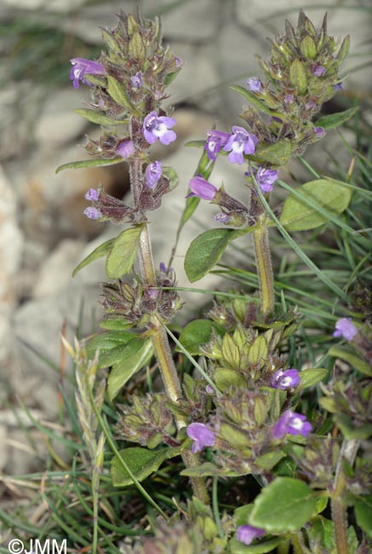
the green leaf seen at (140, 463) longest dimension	2cm.
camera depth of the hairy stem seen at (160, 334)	28cm.
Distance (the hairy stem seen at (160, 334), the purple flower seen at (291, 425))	5cm.
